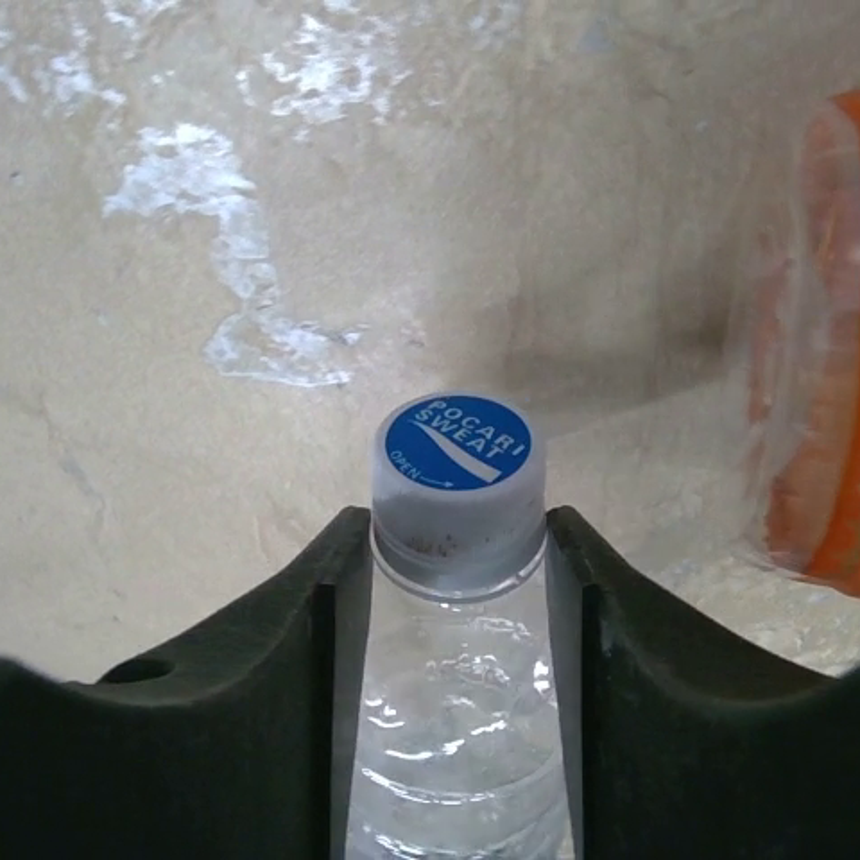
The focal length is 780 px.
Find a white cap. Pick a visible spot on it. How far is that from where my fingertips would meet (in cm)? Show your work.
Where the fingertips would meet: pixel (459, 522), depth ≈ 15.0 cm
White cap: pixel (455, 457), depth ≈ 12.3 cm
Forward = object depth - fingertip depth = 12.3 - 15.0 = -2.7 cm
Right of the fingertips ≈ 0.0 cm
Down from the fingertips ≈ -1.3 cm
Distance = √(forward² + right² + down²) = √((-2.7)² + 0.0² + (-1.3)²) = 3.0 cm
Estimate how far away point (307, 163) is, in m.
0.137
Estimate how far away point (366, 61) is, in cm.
12.4
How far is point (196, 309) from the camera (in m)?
0.163
